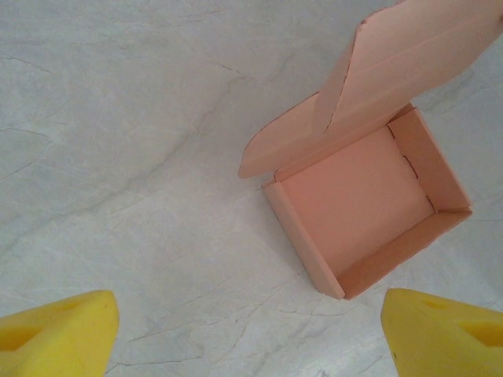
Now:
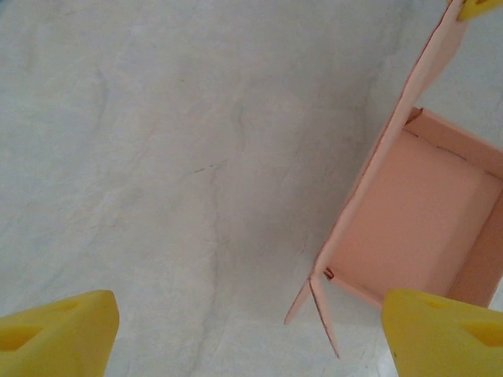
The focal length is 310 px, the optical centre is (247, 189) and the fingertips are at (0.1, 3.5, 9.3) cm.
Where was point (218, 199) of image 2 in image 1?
[223, 99]
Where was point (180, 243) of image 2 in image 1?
[165, 105]
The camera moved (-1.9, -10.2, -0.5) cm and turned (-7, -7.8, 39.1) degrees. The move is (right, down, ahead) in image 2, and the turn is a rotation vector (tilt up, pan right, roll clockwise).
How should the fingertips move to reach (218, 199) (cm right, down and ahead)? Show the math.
Match in image 1: (223, 99)
Lens distortion: small
With the camera's turn undone = (223, 99) rotated by (7, 7.8, -39.1) degrees = (197, 84)
Parallax in y = 84 - 199 = -115 px
Pixels from centre = 84 - 189 = -105 px
Depth = (focal length * move down - pixels from centre * move ahead) / parallax = (310 * (-10.2) - (-105) * (-0.5)) / (-115) = (-3162 - 52.5) / (-115) = -3214.5 / (-115) = 28.0 cm
Right of the camera = (x - centre x) * depth / focal length = (218 - 247) * 28.0 / 310 = -2.6 cm
Down from the camera = (y - centre y) * depth / focal length = (199 - 189) * 28.0 / 310 = 0.9 cm
Offset = (right, down, depth) - fingertips = (-2.6, 0.9, 28.0) - (0.1, 3.5, 9.3) = (-2.7, -2.6, 18.7) cm
Between the fingers? no
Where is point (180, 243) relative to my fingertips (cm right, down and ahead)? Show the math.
Match in image 1: (165, 105)
Lens distortion: small
With the camera's turn undone = (165, 105) rotated by (7, 7.8, -39.1) degrees = (158, 127)
Parallax in y = 127 - 243 = -116 px
Pixels from centre = 127 - 189 = -62 px
Depth = (focal length * move down - pixels from centre * move ahead) / parallax = (310 * (-10.2) - (-62) * (-0.5)) / (-116) = (-3162 - 31) / (-116) = -3193 / (-116) = 27.5 cm
Right of the camera = (x - centre x) * depth / focal length = (180 - 247) * 27.5 / 310 = -5.9 cm
Down from the camera = (y - centre y) * depth / focal length = (243 - 189) * 27.5 / 310 = 4.8 cm
Offset = (right, down, depth) - fingertips = (-5.9, 4.8, 27.5) - (0.1, 3.5, 9.3) = (-6.0, 1.3, 18.2) cm
Between the fingers? no
